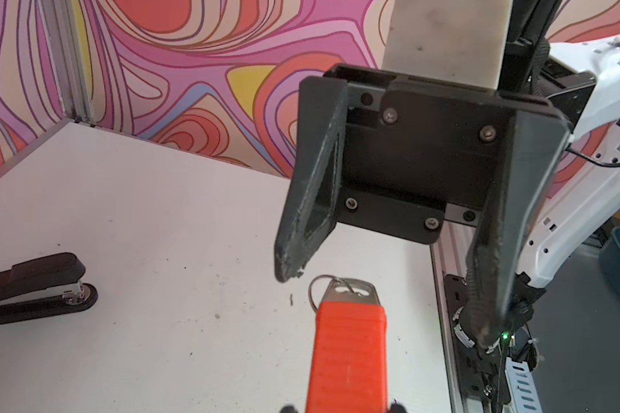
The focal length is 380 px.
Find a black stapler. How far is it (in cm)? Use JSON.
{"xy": [39, 289], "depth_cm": 43.5}
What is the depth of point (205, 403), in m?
0.431
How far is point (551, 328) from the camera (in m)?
0.637
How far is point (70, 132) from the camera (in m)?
0.700
